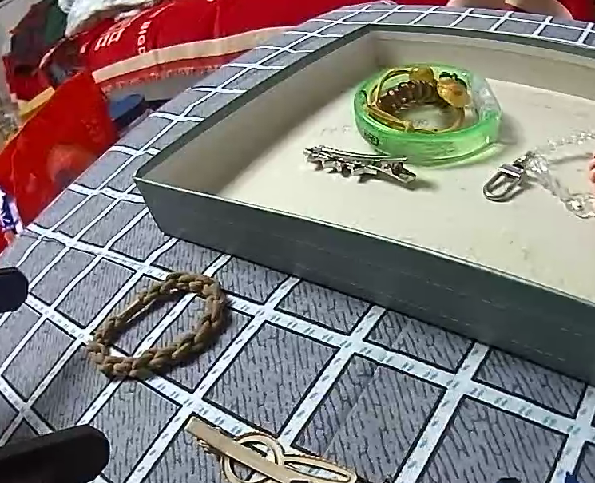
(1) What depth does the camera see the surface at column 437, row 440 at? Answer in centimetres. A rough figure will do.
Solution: It's 13 cm away.
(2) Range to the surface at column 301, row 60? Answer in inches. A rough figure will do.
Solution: The surface at column 301, row 60 sits about 12 in away.
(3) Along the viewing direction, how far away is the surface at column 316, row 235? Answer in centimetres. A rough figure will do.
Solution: The camera is 16 cm from the surface at column 316, row 235.
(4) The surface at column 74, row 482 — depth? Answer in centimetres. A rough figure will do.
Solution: I'd say 12 cm.
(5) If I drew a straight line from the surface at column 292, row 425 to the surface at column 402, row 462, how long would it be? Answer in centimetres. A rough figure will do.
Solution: Approximately 4 cm.
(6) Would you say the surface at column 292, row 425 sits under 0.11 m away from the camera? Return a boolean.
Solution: false
